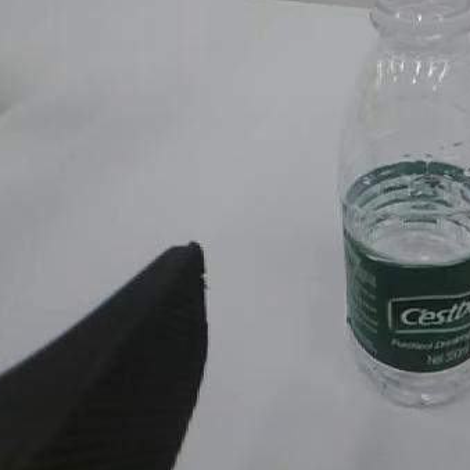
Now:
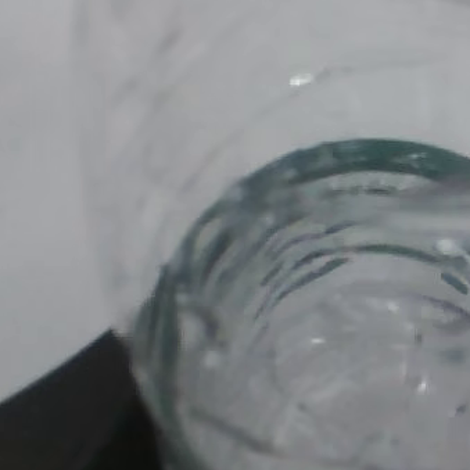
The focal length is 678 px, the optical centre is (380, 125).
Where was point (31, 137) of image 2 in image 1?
[138, 139]
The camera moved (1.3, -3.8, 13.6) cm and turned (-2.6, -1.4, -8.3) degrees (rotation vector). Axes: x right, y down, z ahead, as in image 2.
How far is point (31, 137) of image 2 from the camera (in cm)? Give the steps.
Match in image 1: (138, 139)
Lens distortion: small
Corrected for the turn = (138, 139) rotated by (2.6, 1.4, 8.3) degrees = (159, 75)
Parallax in x = 159 - 31 = 128 px
Pixels from centre = 159 - 380 = -221 px
Depth = (focal length × move right - pixels from centre × move ahead) / parallax = (678 × 1.3 - (-221) × 13.6) / 128 = (881.4 - (-3005.6)) / 128 = 3887 / 128 = 30.4 cm
